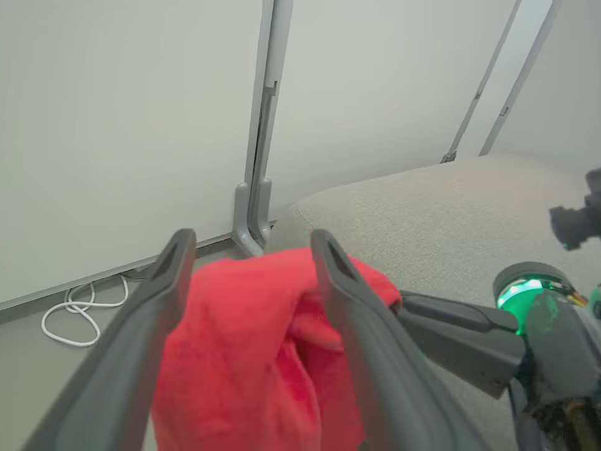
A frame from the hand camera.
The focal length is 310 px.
Point to any fabric.
(x=238, y=344)
